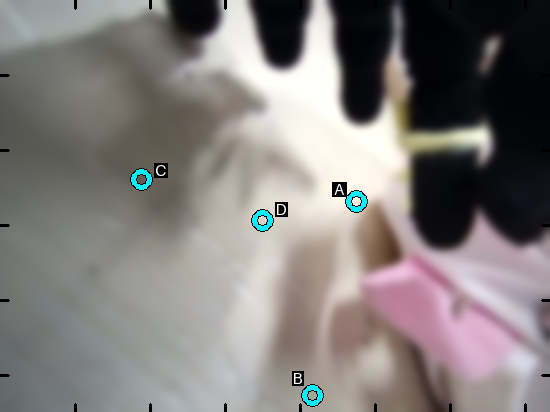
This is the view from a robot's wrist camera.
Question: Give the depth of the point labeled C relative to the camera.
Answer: That's 11.5 centimetres.

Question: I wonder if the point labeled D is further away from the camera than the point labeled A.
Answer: no

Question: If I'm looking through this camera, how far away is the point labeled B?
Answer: Around 13.2 centimetres.

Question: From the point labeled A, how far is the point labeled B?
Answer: They're about 13.9 centimetres apart.

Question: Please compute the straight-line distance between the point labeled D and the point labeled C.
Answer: Around 5.1 centimetres.

